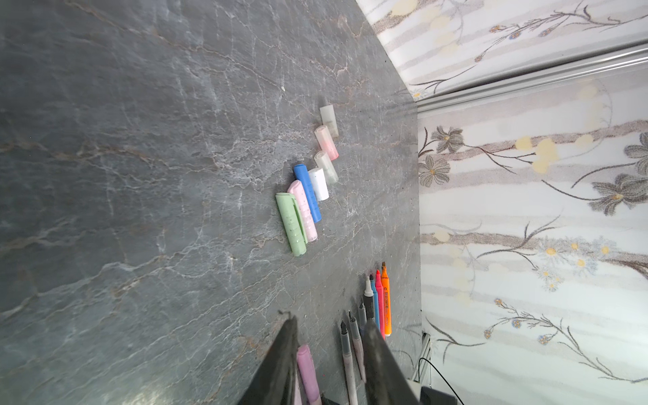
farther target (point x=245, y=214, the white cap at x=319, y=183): The white cap at x=319, y=183
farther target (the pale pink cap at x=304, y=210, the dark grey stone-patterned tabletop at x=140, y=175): The pale pink cap
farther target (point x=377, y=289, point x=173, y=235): Point x=377, y=289
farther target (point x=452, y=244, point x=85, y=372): Point x=452, y=244
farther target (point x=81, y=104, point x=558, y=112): Point x=558, y=112
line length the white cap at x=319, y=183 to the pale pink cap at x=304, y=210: 3.4 cm
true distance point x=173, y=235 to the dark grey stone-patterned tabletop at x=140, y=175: 3.5 cm
